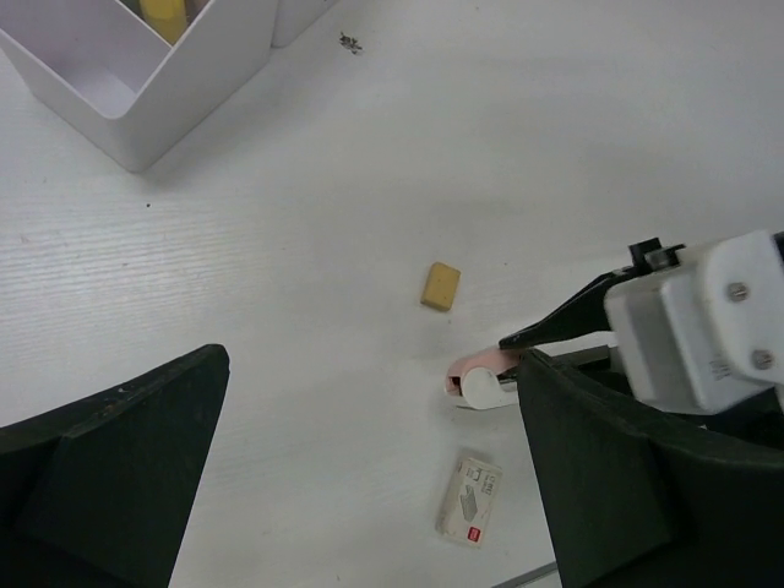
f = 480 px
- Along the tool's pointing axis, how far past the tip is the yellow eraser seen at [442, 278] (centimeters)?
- About 16.2 centimeters.
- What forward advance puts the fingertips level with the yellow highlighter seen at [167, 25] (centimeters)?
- About 21.2 centimeters.
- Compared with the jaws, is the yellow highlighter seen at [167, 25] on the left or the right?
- Left.
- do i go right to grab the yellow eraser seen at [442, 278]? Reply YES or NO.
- YES.
